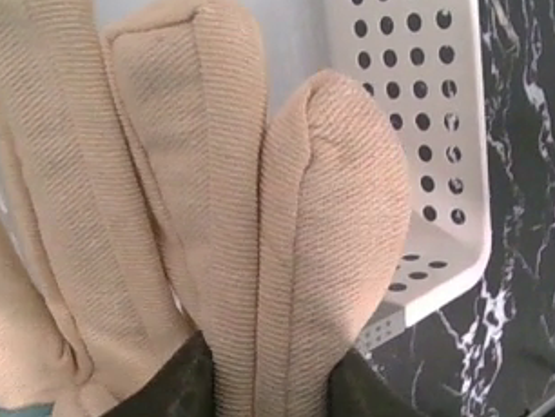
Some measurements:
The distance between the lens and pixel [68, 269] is 5 in.
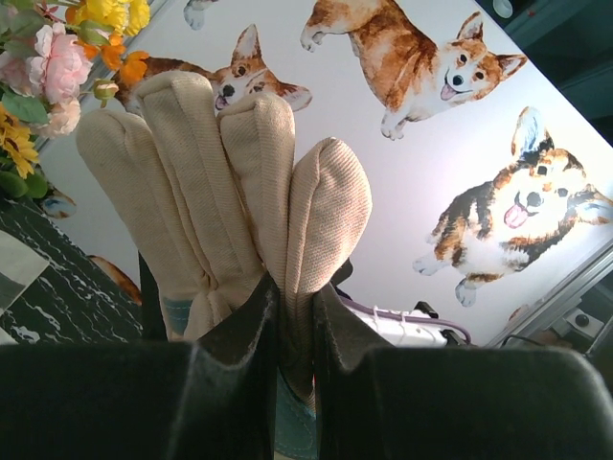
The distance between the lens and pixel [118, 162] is 5 in.
